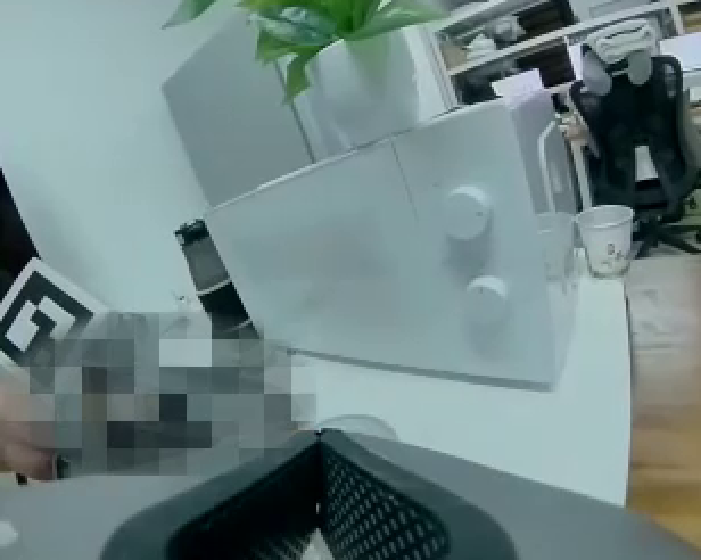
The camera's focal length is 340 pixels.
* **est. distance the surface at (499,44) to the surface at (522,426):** 383.5 cm
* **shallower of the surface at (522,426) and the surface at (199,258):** the surface at (522,426)
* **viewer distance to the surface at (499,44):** 289.1 cm
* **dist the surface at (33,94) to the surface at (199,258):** 84.8 cm
